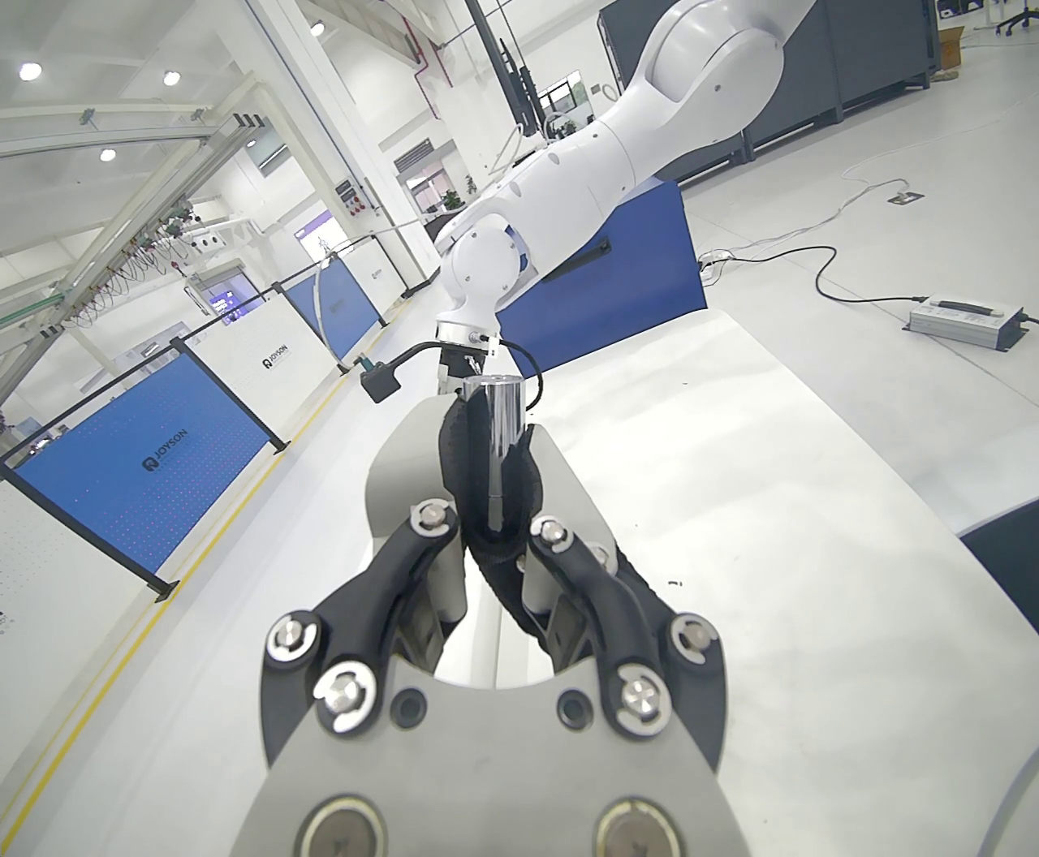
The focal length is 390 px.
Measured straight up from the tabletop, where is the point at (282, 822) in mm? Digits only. 292
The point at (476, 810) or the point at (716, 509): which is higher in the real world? point at (476, 810)
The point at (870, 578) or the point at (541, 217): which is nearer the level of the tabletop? point at (870, 578)
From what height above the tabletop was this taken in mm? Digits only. 338
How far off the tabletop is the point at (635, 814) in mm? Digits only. 269
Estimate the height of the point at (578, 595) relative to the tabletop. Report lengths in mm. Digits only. 270
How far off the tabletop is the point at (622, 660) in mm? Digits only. 269
